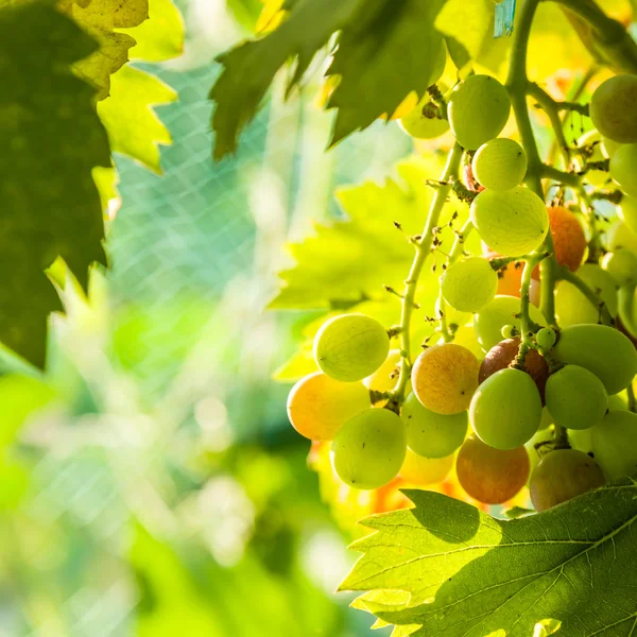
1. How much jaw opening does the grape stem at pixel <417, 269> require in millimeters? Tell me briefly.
About 3 millimetres across.
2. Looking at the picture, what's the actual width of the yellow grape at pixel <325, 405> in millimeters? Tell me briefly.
Somewhere near 17 millimetres.
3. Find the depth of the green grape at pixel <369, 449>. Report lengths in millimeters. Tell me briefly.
297 millimetres or so.
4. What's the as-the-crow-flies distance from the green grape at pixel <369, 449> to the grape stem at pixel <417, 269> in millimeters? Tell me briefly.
Straight line: 47 millimetres.
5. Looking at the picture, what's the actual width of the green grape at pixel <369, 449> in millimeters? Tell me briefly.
Maybe 17 millimetres.
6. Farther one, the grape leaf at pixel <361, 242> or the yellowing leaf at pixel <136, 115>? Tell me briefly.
My answer is the grape leaf.
